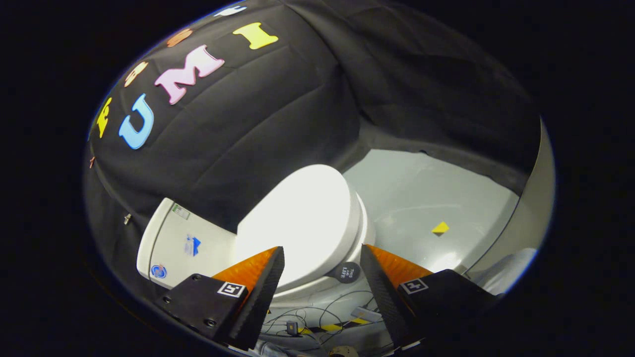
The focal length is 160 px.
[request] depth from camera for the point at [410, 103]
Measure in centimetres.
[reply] 56.8 cm
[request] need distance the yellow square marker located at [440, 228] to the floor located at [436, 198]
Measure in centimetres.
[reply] 12.3 cm
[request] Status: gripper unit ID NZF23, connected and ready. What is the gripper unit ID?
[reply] It's NZF23.
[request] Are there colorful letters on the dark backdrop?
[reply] Yes, there are several.
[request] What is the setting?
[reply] A white toilet stands on a light grey floor, with dark fabric hung behind it.
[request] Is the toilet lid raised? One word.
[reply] No
